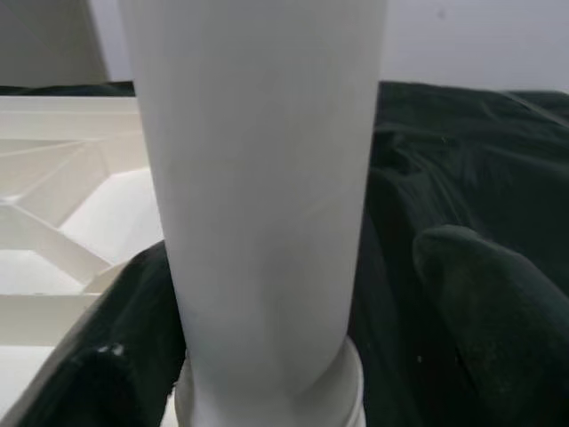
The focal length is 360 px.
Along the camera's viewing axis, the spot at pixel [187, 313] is 2.6 inches out.
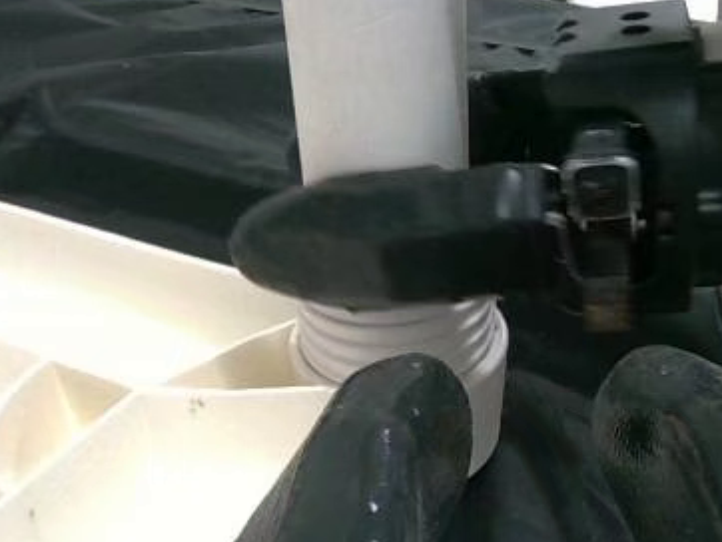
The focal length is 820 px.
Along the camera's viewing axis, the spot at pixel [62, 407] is 7.7 inches out.
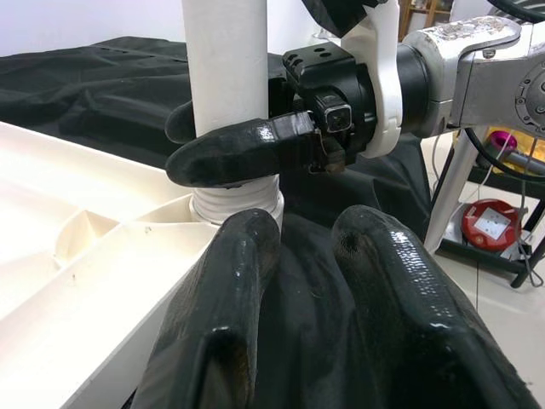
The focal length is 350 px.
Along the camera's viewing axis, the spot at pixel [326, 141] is 5.9 inches out.
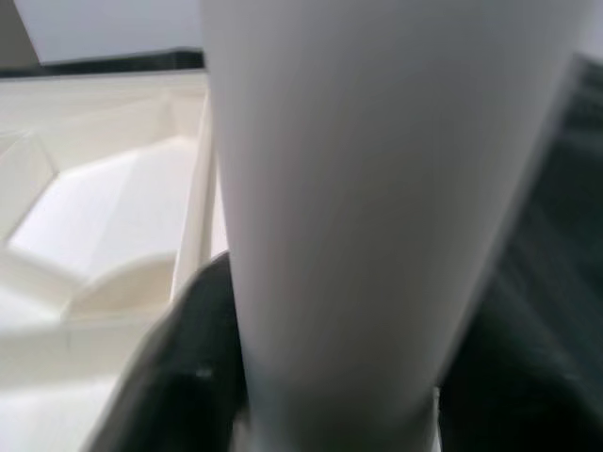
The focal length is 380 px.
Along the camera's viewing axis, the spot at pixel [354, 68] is 1.7 inches out.
